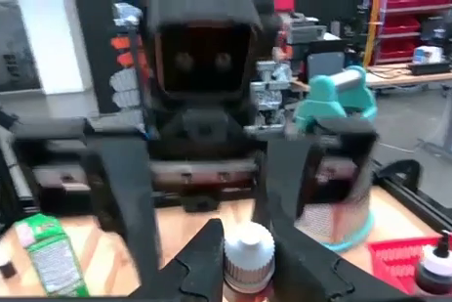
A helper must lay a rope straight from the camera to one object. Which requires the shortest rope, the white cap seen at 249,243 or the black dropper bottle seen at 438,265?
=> the white cap
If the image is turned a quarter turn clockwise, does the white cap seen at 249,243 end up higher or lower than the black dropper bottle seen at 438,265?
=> higher
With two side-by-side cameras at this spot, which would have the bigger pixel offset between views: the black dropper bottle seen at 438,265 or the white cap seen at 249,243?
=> the white cap
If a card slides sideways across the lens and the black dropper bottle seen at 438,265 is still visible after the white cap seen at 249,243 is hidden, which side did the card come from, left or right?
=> left
